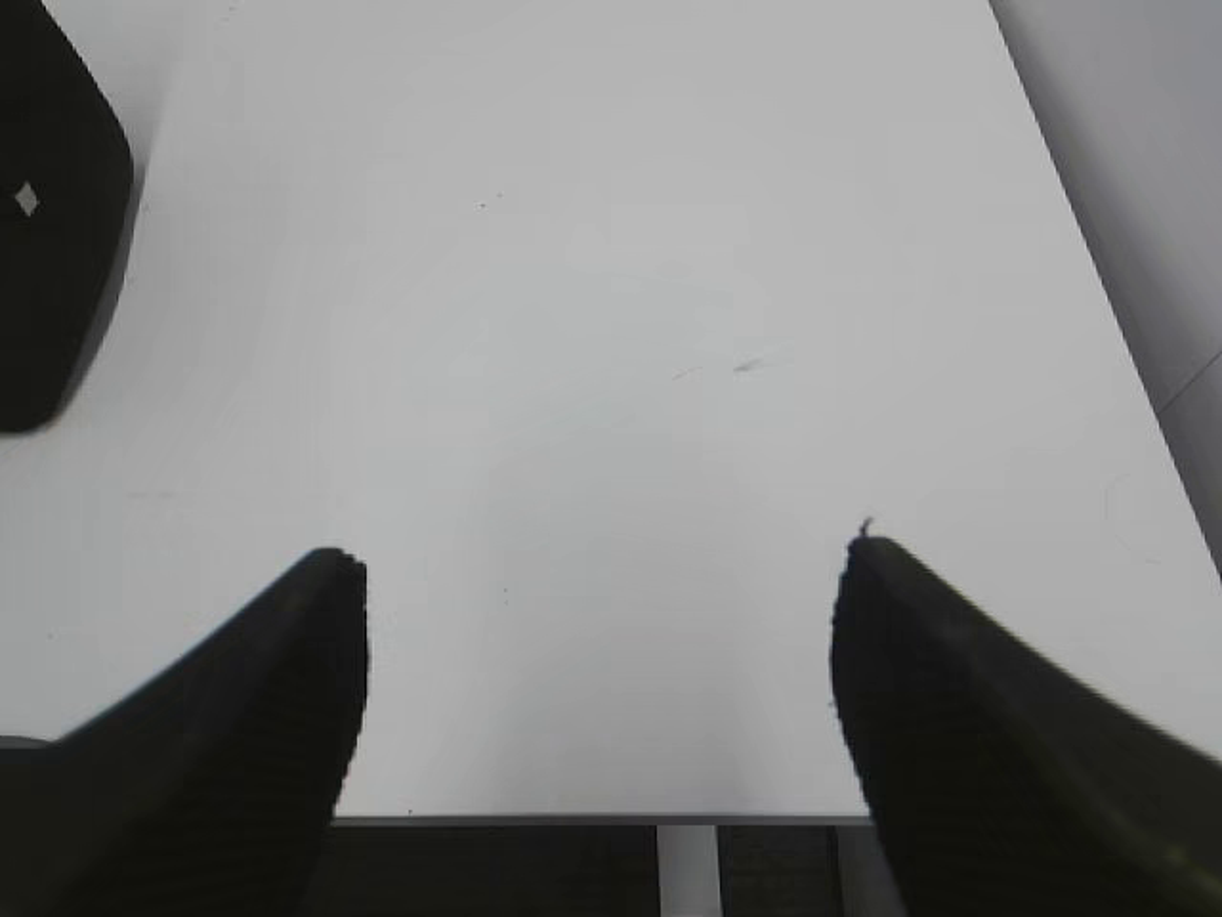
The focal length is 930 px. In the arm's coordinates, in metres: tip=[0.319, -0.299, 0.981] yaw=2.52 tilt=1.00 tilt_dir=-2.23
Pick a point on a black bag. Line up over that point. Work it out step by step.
Black bag: pixel (65, 157)
Spot straight below the gripper: (555, 867)
Error right in the image ≈ -0.202 m
Error up in the image ≈ 0.258 m
Image right, in the arm's axes = (cos(yaw), sin(yaw)) = (cos(2.52), sin(2.52)) = (-0.813, 0.582)
Image up, in the arm's axes = (-sin(yaw), cos(yaw)) = (-0.582, -0.813)
Move = error right * image right + error up * image up = -0.202 * (-0.813, 0.582) + 0.258 * (-0.582, -0.813) = (0.014, -0.327) m
Goal = tip + move = (0.319, -0.299) + (0.014, -0.327) = (0.333, -0.626) m
Distance to move = sqrt(0.014^2 + (-0.327)^2) = 0.327 m
Lined up already (within 0.02 m)? 0.327 >= 0.02, so no
